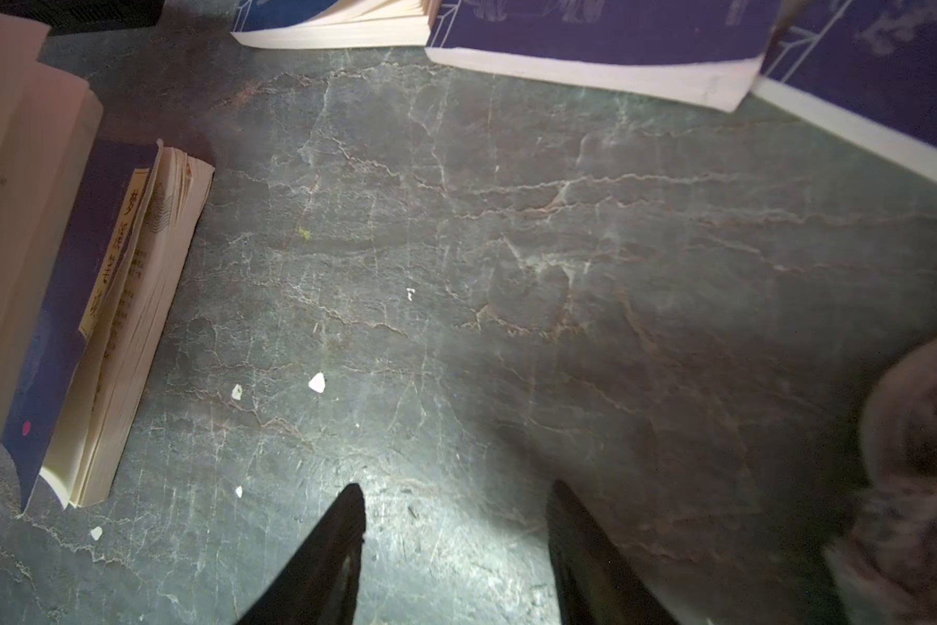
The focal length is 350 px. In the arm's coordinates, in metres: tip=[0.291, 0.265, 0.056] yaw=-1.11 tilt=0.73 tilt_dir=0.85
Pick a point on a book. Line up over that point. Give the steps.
Book: at (667, 46)
Going straight down, the gripper lands at: (492, 470)
Gap right in the image ≈ 0.072 m
Gap up in the image ≈ 0.142 m
Image right, in the arm's axes = (cos(yaw), sin(yaw)) = (cos(-1.11), sin(-1.11)) = (0.445, -0.896)
Image up, in the arm's axes = (-sin(yaw), cos(yaw)) = (0.896, 0.445)
Move = gap right · image right + gap up · image up = 0.072 · (0.445, -0.896) + 0.142 · (0.896, 0.445) = (0.159, -0.001) m
Goal = tip + move = (0.291, 0.265) + (0.159, -0.001) = (0.450, 0.264) m
Distance to move = √(0.159² + (-0.001)²) = 0.159 m
Lined up before moving (within 0.02 m)? 0.159 ≥ 0.02, so no
